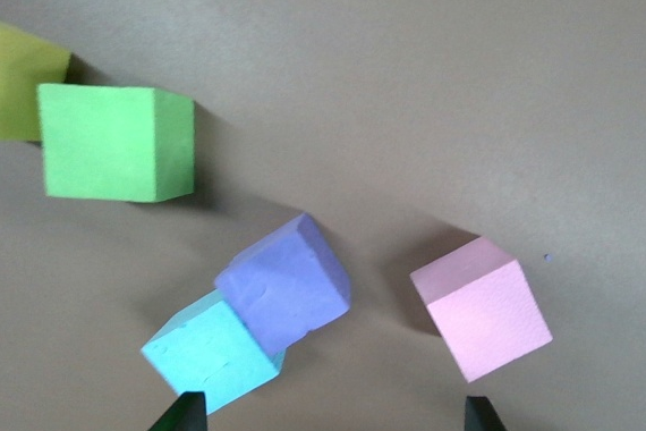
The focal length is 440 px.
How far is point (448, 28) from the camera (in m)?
0.280
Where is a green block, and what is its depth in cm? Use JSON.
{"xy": [117, 144], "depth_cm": 23.3}
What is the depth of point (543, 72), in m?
0.289
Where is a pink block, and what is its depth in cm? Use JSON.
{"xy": [482, 305], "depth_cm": 26.0}
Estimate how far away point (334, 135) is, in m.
0.294
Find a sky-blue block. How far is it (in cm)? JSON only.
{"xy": [206, 354], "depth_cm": 26.7}
